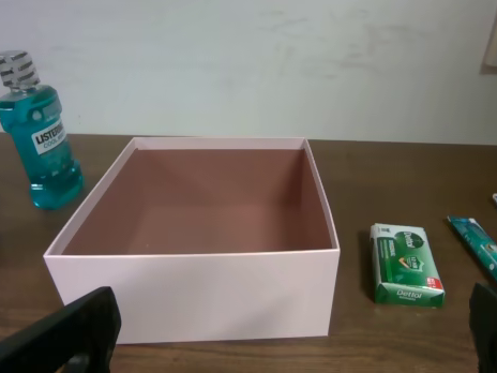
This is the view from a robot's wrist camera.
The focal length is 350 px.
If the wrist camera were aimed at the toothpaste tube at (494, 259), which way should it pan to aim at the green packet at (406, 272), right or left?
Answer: Left
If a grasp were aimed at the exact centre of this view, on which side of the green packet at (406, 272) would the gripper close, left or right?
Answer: Left
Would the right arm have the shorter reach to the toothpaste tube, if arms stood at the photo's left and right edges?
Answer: Yes
